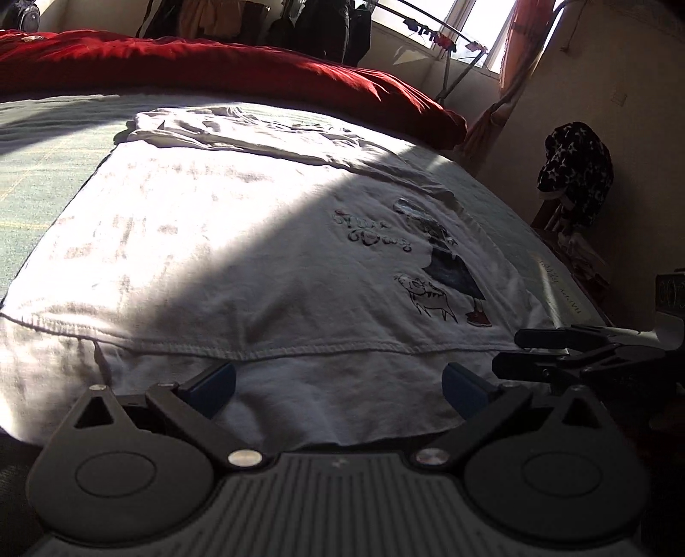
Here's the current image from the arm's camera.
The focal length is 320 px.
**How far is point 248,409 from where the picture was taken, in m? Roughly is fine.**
0.13 metres.

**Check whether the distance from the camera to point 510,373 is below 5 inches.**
No.

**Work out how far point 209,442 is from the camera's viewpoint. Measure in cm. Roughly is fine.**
Roughly 6 centimetres from the viewpoint.

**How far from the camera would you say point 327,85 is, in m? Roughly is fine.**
0.69 metres from the camera.

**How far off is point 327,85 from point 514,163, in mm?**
Straight line: 1455 millimetres.

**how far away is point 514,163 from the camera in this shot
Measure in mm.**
I'd say 1619 millimetres.

